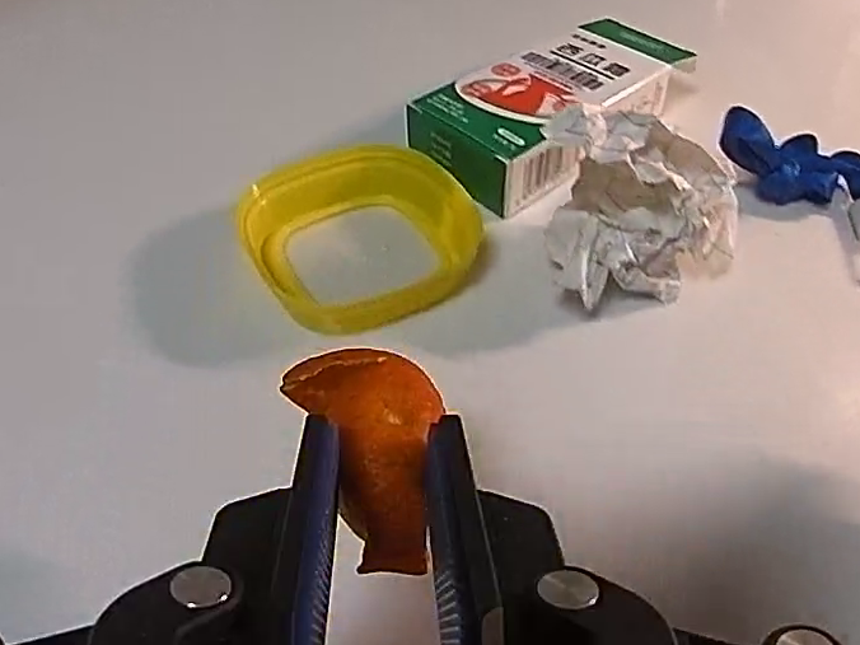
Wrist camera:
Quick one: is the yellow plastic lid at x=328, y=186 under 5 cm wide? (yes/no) no
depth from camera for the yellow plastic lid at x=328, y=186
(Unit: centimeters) Somewhere near 27.1 cm.
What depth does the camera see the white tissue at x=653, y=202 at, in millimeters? About 222 mm.
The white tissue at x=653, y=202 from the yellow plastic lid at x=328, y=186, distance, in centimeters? approx 11.1 cm
